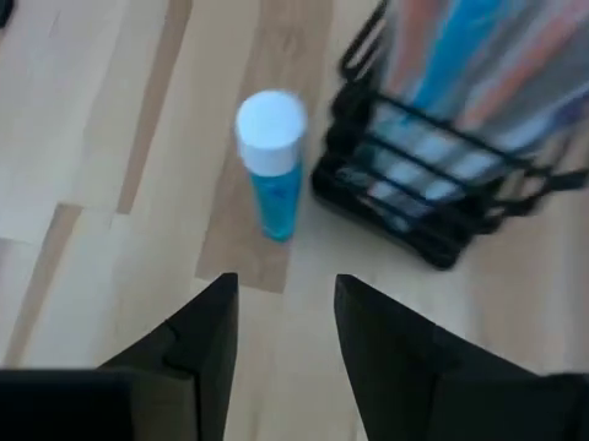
### If this photo were rotated 180 degrees, would the holder near (438, 233) end up left of centre?
yes

### In a top-bottom mirrored copy of this photo, which side shows the holder near (438, 233), right or left?
right

